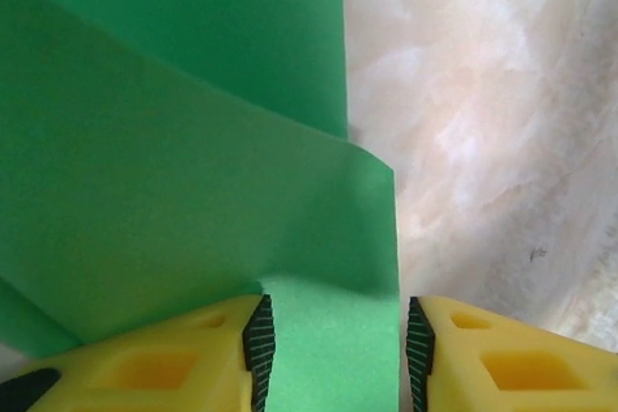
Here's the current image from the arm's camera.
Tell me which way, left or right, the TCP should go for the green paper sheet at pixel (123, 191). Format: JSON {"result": "left"}
